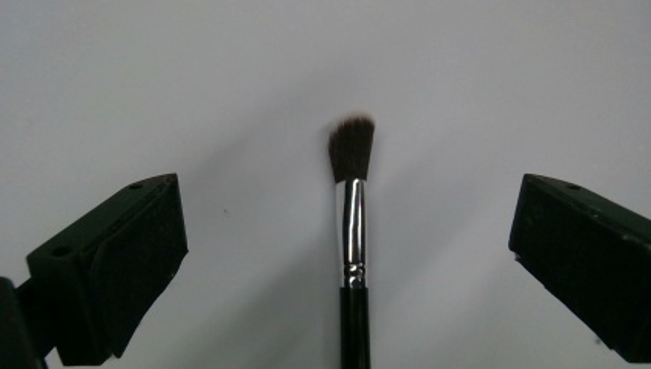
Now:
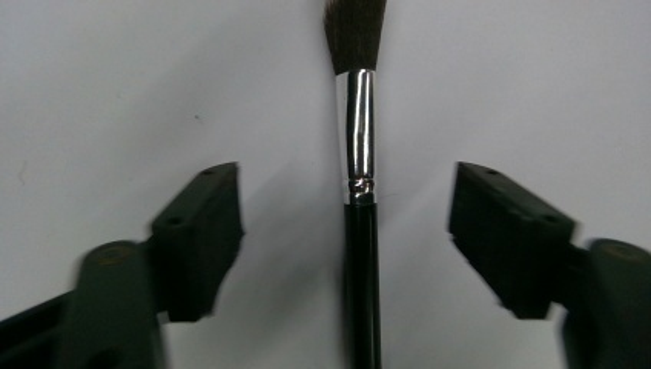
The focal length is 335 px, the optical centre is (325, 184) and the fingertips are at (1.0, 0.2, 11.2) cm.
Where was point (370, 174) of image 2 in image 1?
[362, 263]
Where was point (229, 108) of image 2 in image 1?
[250, 205]
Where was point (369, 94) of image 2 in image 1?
[361, 197]
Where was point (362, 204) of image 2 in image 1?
[355, 287]
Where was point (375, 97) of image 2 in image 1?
[366, 200]
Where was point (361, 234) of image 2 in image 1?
[353, 315]
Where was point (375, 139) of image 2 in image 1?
[366, 234]
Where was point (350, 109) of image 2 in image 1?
[346, 209]
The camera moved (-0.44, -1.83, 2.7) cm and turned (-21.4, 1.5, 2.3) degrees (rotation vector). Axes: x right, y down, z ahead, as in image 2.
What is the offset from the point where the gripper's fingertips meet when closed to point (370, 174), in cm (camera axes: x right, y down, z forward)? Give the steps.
Match in image 1: (362, 263)
Lens distortion: small
With the camera's turn undone = (362, 263) rotated by (21.4, -1.5, -2.3) degrees = (353, 135)
Shift in y = 135 - 174 = -39 px
Pixels from centre = 135 - 184 = -49 px
Depth = (focal length * move down - pixels from centre * move ahead) / shift = (335 * (-1.83) - (-49) * 2.7) / (-39) = (-613.05 - (-132.3)) / (-39) = -480.75 / (-39) = 12.3 cm
Right of the camera = (x - centre x) * depth / focal length = (370 - 325) * 12.3 / 335 = 1.7 cm
Down from the camera = (y - centre y) * depth / focal length = (174 - 184) * 12.3 / 335 = -0.4 cm
Offset = (right, down, depth) - fingertips = (1.7, -0.4, 12.3) - (1.0, 0.2, 11.2) = (0.7, -0.6, 1.1) cm
Between the fingers? maybe
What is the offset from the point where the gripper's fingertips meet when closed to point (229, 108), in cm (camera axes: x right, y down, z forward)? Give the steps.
Match in image 1: (250, 205)
Lens distortion: small
With the camera's turn undone = (250, 205) rotated by (21.4, -1.5, -2.3) degrees = (235, 80)
Shift in y = 80 - 108 = -28 px
Pixels from centre = 80 - 184 = -104 px
Depth = (focal length * move down - pixels from centre * move ahead) / shift = (335 * (-1.83) - (-104) * 2.7) / (-28) = (-613.05 - (-280.8)) / (-28) = -332.25 / (-28) = 11.9 cm
Right of the camera = (x - centre x) * depth / focal length = (229 - 325) * 11.9 / 335 = -3.4 cm
Down from the camera = (y - centre y) * depth / focal length = (108 - 184) * 11.9 / 335 = -2.7 cm
Offset = (right, down, depth) - fingertips = (-3.4, -2.7, 11.9) - (1.0, 0.2, 11.2) = (-4.4, -2.9, 0.7) cm
Between the fingers? no
